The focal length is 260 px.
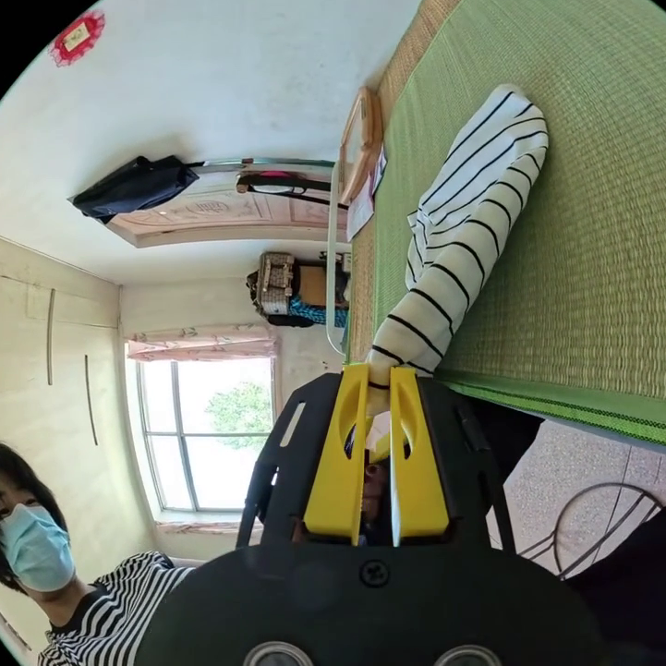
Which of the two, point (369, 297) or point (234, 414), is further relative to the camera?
point (234, 414)

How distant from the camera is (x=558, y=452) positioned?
528 millimetres

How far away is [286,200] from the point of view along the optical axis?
64.86 inches

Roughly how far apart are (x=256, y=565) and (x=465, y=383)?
1.015 ft

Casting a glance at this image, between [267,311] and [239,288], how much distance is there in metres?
0.67

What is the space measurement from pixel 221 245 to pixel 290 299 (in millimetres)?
816

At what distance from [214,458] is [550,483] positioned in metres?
3.70

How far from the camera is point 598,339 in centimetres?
12.1

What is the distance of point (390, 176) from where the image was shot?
62.9 cm

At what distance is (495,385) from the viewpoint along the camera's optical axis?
0.767ft

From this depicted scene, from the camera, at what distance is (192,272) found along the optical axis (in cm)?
283.5

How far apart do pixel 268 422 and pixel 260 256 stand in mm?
1986

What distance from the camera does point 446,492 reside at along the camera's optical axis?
0.184 feet

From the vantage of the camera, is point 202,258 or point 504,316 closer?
point 504,316

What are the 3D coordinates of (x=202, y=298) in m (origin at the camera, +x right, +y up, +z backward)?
(-1.588, 0.444, -3.001)

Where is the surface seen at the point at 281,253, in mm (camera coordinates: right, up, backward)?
(-496, 743, -2397)

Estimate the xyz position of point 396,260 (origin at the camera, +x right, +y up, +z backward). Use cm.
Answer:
(14.1, 16.8, -57.5)

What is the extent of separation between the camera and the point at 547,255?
0.573ft

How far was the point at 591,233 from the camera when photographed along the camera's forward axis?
128mm

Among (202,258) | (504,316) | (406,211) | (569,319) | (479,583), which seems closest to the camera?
(479,583)

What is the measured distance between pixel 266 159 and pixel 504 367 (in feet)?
4.75

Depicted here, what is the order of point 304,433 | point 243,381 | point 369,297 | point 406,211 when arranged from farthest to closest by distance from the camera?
point 243,381, point 369,297, point 406,211, point 304,433

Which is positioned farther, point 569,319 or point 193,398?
point 193,398
